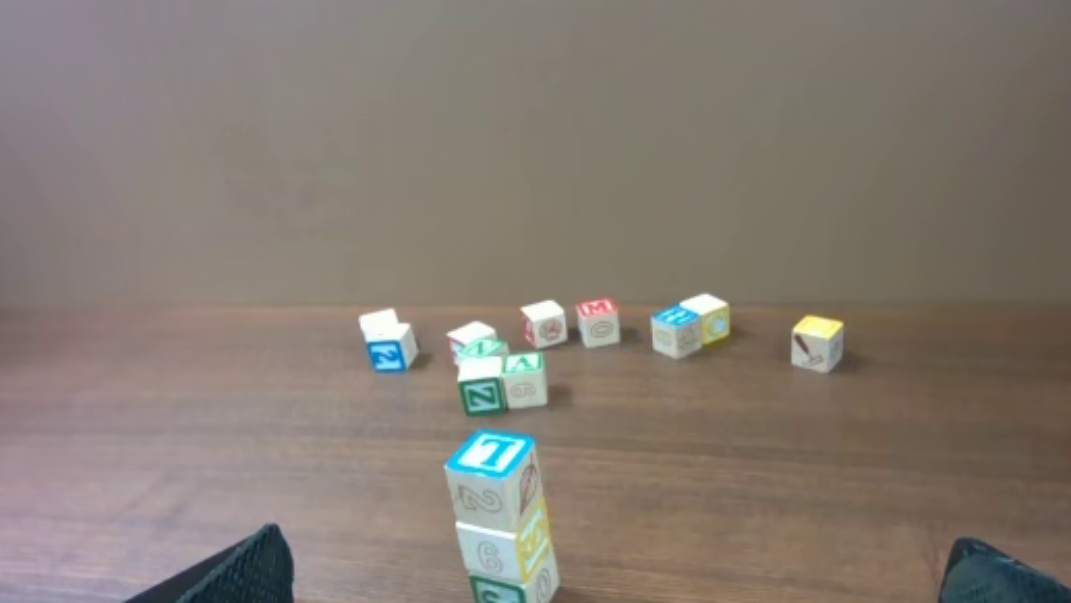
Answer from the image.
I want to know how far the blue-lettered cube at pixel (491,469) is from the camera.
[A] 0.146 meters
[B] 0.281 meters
B
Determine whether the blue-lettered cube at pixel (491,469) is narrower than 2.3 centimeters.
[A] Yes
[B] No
B
